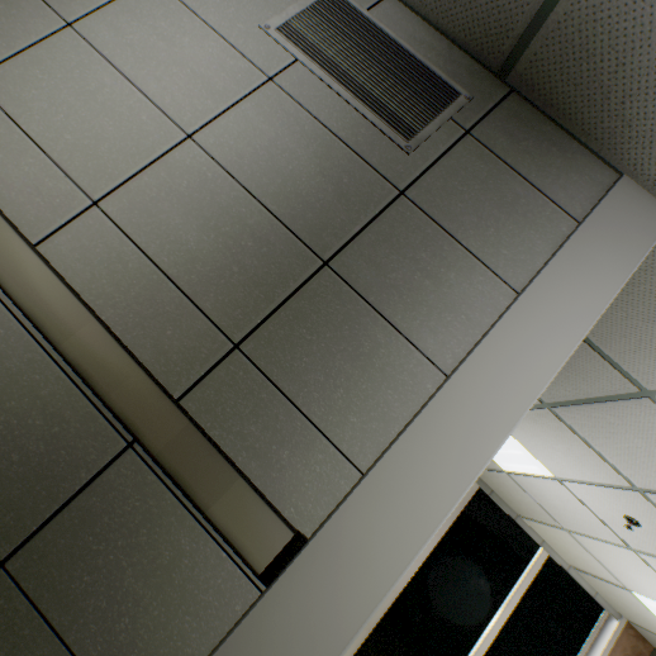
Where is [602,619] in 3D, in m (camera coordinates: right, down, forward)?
(4.06, 4.35, 6.49)

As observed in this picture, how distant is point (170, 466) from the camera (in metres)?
1.30

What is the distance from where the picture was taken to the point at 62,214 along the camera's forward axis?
1.50m

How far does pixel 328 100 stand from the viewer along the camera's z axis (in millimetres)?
1847

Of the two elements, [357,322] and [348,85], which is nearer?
[357,322]

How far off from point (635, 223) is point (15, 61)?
2.82 metres

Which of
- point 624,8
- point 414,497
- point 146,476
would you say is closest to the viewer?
point 146,476

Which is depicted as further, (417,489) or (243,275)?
(243,275)

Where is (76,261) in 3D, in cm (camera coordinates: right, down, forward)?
(-96, -25, 147)

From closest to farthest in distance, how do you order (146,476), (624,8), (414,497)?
1. (146,476)
2. (414,497)
3. (624,8)

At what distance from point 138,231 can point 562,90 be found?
195 centimetres

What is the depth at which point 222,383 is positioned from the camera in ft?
4.73

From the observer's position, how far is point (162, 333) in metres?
1.45

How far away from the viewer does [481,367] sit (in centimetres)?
159

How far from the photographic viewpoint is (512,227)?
1.82 m

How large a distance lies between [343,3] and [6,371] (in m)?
2.26

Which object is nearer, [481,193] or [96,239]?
[96,239]

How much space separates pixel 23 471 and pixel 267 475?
2.61 ft

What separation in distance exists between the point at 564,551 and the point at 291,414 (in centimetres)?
657

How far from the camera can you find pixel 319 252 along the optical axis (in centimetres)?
164

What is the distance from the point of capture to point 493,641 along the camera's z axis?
6.17 m

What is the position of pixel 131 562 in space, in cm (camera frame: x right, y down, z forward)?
(-62, 74, 126)

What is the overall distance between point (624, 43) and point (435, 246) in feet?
3.37
